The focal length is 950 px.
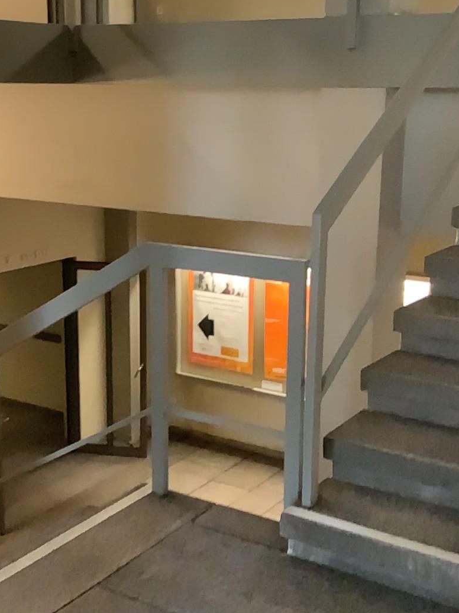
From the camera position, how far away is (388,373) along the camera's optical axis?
136 inches

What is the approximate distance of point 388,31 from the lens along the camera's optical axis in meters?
4.95

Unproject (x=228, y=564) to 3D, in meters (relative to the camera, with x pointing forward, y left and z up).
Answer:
(2.96, 0.00, -0.80)

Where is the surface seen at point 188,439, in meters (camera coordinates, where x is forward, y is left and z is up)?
(3.49, 0.15, -0.49)

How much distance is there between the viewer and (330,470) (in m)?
3.16

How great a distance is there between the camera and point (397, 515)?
9.66 feet

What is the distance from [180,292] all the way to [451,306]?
1063mm

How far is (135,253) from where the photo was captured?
3.37 metres

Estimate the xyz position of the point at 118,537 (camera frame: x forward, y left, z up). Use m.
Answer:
(3.11, 0.37, -0.76)

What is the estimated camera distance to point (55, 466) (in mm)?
3578

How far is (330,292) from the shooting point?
3129 mm

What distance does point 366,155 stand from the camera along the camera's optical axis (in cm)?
310

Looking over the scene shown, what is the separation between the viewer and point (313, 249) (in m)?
3.01
